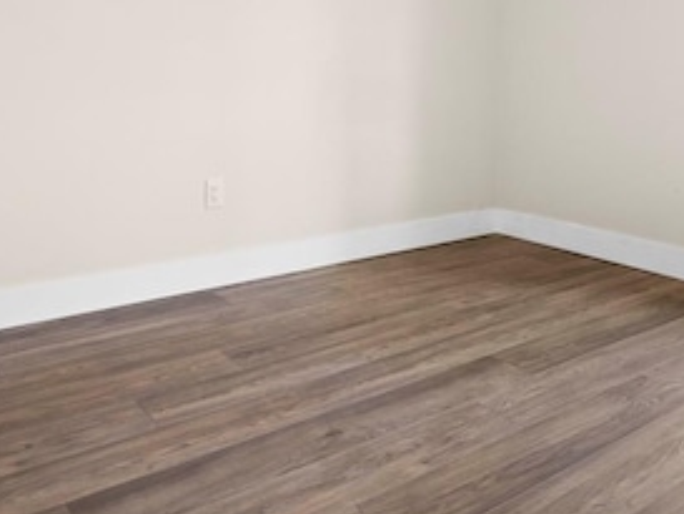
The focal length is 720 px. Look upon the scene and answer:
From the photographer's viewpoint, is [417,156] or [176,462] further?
[417,156]

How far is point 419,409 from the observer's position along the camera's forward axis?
7.48ft

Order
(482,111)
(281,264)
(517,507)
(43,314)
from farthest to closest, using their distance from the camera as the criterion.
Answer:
(482,111)
(281,264)
(43,314)
(517,507)

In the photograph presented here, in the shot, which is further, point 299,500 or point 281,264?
point 281,264

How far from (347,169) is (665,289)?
1684mm

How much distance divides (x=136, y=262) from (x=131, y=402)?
1.02 meters

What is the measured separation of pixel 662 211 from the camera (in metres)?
3.56

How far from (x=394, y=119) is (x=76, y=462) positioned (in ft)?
8.33

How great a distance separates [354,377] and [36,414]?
980mm

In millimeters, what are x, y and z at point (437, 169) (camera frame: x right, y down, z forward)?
(572, -533, 4229)

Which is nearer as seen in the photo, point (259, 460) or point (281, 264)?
point (259, 460)

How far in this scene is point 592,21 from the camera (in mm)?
3719

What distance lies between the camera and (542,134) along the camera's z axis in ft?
13.5

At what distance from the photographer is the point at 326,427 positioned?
86.5 inches

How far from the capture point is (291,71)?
3.55 m

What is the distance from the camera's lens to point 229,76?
3356 mm

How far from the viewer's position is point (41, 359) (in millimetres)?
2722

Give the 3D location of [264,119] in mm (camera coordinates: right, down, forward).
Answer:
(-374, -686, 3507)

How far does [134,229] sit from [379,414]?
1538 mm

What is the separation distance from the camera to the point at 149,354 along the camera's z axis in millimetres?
2748

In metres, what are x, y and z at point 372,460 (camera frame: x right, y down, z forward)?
(0.09, 0.52, 2.02)

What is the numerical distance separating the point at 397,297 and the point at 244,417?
1227 mm

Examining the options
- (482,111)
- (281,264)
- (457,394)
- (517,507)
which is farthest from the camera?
(482,111)
